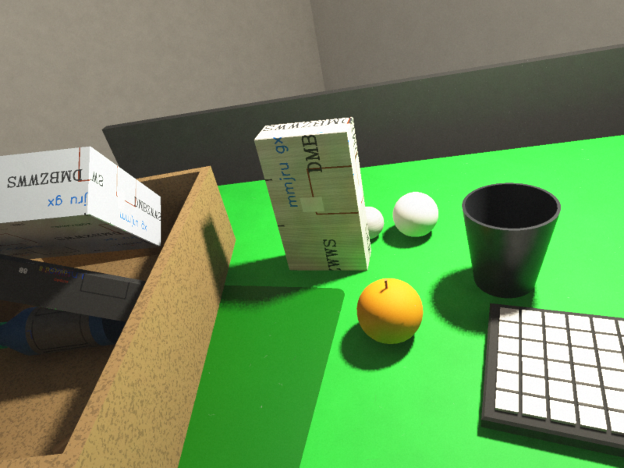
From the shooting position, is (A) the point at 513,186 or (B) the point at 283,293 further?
(B) the point at 283,293

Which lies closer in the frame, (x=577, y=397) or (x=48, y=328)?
(x=577, y=397)

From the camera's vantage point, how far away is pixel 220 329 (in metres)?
0.492

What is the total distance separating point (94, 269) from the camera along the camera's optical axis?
0.641 m

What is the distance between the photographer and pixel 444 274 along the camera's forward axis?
19.60 inches

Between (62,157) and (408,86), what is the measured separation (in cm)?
58.5

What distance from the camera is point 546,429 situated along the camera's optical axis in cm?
32.1

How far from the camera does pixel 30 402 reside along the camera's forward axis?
17.72 inches

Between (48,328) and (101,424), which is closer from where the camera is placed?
(101,424)

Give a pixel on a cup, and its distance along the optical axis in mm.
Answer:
(508, 249), 407 mm

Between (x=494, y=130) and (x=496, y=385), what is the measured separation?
22.75 inches

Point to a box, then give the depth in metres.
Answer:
[317,193], 0.481 metres

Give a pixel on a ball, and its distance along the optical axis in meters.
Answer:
(415,214), 0.531 meters

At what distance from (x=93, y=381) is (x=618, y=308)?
0.528 metres

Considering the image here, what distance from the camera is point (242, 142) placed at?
34.13 inches

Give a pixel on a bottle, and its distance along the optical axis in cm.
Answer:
[57,331], 47.1 cm

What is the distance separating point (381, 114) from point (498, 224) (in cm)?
40.0

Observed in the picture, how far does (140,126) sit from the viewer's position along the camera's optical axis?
86.9cm

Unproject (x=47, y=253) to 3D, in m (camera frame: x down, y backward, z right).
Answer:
(0.023, -0.506, -0.305)

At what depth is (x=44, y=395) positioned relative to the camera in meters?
0.454

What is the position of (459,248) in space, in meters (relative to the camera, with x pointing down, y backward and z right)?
(0.018, -0.532, 0.179)
